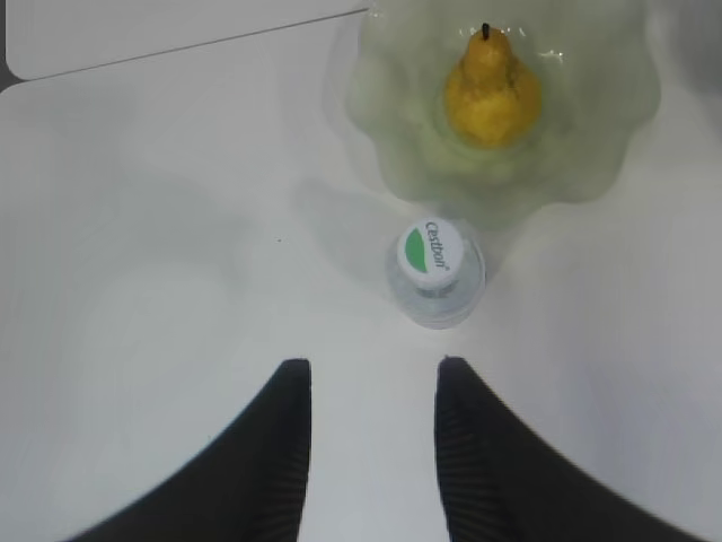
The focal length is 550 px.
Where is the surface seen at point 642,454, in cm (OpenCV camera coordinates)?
(19.4, 14.0, 38.8)

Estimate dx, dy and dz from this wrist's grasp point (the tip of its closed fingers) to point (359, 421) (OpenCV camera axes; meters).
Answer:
(-0.004, 0.096, 0.299)

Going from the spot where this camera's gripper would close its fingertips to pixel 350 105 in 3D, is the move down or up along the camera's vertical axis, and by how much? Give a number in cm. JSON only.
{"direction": "up", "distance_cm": 14.2}

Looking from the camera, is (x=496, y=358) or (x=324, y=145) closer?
(x=496, y=358)

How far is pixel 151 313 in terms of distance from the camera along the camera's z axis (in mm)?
460

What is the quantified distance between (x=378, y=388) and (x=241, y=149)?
23.1 cm

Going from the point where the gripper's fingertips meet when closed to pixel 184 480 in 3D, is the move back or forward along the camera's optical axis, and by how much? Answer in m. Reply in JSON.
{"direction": "back", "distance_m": 0.046}

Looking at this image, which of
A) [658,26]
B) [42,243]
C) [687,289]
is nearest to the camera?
[687,289]

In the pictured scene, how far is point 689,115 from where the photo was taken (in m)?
0.43

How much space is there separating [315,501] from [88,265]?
0.27m

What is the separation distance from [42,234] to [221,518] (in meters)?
0.50

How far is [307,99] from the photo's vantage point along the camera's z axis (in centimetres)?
47.8

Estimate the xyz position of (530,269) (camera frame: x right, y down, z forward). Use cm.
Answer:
(12.9, 1.3, 42.3)

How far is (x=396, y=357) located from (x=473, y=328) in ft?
0.20

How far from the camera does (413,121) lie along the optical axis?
0.46m

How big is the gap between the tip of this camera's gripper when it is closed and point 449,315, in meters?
0.20

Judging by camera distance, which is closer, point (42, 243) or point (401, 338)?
point (401, 338)

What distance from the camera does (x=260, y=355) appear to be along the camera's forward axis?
44.1 cm

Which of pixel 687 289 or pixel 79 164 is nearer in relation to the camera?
pixel 687 289

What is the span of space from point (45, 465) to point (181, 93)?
0.33m

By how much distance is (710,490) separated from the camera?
1.239 ft

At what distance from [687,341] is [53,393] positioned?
0.49m

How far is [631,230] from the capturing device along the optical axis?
41.8 cm

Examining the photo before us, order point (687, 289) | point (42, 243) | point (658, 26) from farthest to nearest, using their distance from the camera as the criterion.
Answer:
point (42, 243), point (658, 26), point (687, 289)

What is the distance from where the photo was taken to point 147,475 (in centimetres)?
43.5

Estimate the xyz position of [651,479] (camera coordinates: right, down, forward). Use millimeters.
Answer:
(199, 156, 384)

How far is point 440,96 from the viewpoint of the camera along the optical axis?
0.45 meters
